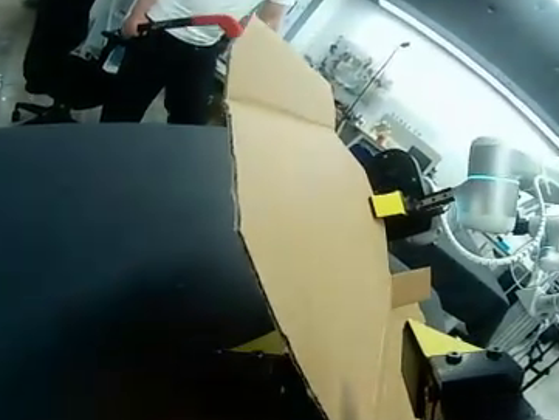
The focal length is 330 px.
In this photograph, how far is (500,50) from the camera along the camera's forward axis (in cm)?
319.4

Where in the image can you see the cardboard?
(313, 230)

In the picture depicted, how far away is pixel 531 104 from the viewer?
3.180 meters

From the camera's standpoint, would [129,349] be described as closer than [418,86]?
Yes

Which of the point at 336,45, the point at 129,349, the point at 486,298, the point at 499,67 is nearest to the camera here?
the point at 129,349

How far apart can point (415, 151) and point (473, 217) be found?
3.900 m

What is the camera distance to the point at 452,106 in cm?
403.3

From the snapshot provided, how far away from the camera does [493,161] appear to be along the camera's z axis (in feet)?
1.766

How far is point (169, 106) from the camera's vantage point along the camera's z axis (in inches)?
50.12

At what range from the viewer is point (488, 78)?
3.476m

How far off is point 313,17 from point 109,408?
4.756 meters

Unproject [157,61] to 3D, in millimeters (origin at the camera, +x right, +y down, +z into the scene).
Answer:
(-496, -552, 1097)

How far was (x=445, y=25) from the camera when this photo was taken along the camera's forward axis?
134.36 inches

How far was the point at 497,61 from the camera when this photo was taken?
10.658ft

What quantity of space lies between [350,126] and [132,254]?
4251 mm

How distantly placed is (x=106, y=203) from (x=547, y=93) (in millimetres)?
4837

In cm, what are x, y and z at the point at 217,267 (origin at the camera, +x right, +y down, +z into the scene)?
(-7.4, 6.6, 37.4)

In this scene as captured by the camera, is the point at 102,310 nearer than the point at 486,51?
Yes
